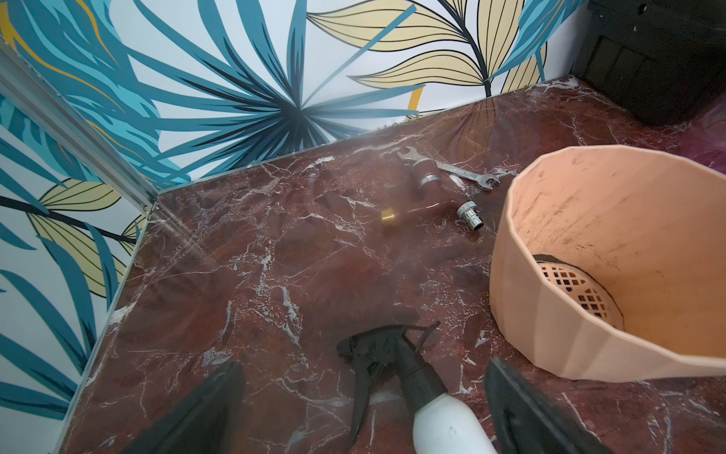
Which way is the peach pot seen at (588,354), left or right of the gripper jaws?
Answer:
right
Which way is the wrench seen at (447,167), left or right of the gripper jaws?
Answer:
right
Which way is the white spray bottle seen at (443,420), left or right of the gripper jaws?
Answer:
right
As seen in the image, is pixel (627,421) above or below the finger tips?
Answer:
below
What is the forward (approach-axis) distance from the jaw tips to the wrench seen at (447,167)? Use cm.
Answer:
29.7 cm
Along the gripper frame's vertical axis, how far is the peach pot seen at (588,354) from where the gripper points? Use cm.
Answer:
3.3 cm down
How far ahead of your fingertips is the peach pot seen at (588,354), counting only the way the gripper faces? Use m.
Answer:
0.031 m
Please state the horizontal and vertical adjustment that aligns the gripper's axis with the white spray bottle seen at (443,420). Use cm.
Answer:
5.3 cm right, then 9.5 cm down
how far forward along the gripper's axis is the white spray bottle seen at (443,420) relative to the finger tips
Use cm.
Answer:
3.3 cm
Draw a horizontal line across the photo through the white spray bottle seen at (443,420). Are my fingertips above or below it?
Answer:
above
